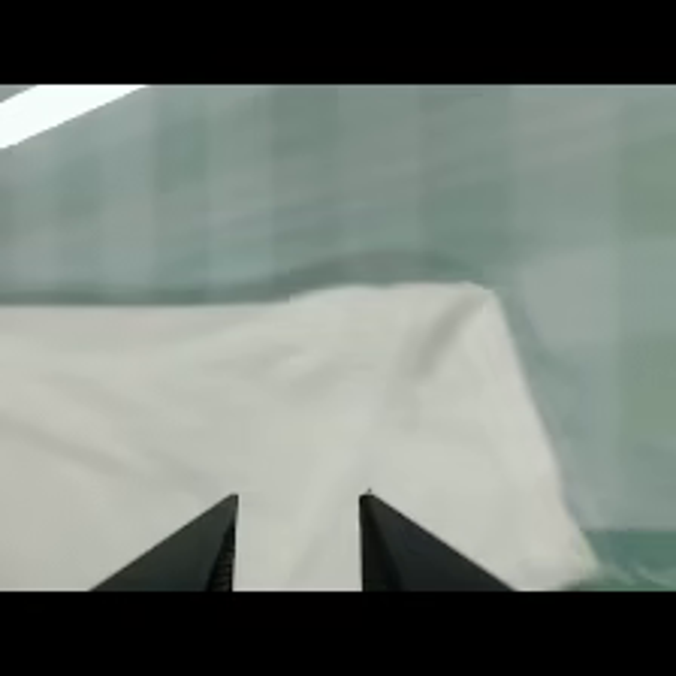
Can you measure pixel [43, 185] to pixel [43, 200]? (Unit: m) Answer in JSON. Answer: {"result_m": 0.010}
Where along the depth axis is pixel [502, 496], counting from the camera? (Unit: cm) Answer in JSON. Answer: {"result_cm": 30.5}
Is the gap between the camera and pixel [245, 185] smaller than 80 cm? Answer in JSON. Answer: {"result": true}
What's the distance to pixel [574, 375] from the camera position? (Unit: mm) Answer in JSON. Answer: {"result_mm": 289}
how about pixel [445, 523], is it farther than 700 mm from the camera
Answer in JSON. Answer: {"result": false}
